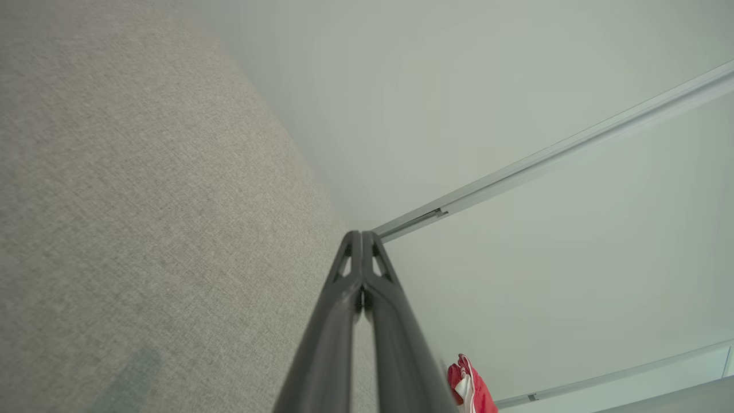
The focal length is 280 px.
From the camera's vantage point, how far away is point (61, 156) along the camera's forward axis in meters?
0.14

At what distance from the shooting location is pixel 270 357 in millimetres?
203

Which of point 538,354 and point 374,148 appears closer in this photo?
point 374,148

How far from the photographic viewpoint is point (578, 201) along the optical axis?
781 mm

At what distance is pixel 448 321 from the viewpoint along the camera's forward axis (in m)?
1.02

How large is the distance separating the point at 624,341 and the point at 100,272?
59.35 inches

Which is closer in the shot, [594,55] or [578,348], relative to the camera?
[594,55]

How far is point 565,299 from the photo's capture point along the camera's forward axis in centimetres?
95.0

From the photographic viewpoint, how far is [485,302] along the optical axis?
97.3cm

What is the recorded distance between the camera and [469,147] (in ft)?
2.35

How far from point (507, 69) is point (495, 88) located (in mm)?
45

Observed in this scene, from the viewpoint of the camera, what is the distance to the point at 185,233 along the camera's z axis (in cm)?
18.6

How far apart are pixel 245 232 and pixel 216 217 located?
0.088 feet

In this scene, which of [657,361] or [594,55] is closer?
[594,55]

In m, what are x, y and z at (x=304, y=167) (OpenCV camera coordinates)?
(-0.091, -0.076, 0.421)

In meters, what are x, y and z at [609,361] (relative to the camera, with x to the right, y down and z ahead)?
(0.982, 0.579, 1.084)

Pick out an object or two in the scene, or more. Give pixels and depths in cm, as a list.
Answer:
- garment (472, 390): 52.6 cm

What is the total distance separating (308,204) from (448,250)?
62.8 centimetres
